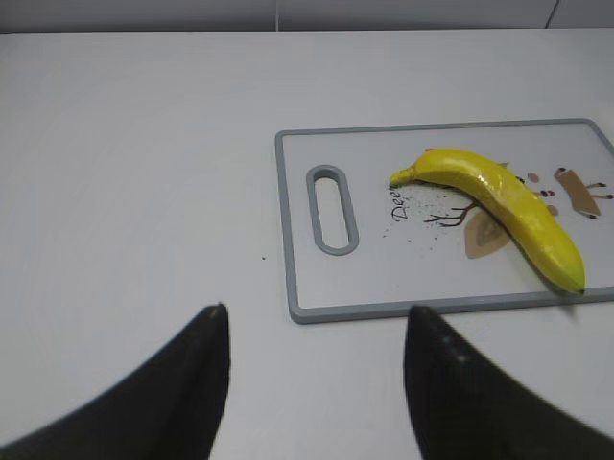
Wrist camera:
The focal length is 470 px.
the cutting board located at (318, 311) approach depth from the gripper tips (inches): 9
